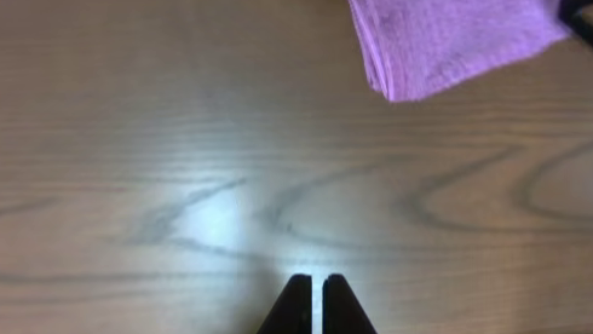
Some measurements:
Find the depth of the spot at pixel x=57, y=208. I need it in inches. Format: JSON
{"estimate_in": 12.1}

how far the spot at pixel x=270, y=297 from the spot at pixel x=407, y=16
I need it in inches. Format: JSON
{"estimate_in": 9.7}

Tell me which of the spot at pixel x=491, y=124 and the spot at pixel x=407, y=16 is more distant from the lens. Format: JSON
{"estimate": "spot at pixel x=491, y=124"}

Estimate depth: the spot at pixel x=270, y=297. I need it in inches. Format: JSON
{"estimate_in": 13.3}

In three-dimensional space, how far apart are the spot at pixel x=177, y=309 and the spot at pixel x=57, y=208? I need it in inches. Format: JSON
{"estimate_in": 4.9}

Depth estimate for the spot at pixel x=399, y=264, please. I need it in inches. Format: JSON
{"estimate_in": 13.3}

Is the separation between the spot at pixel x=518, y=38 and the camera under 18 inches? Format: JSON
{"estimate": true}

